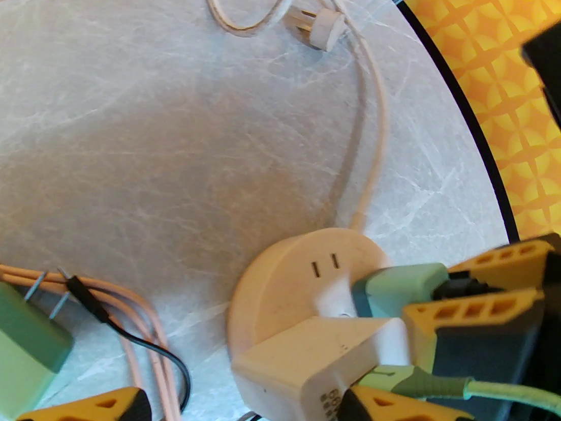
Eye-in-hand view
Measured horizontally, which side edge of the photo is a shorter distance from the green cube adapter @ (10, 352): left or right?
left

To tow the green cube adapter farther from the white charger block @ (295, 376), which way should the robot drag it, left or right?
left

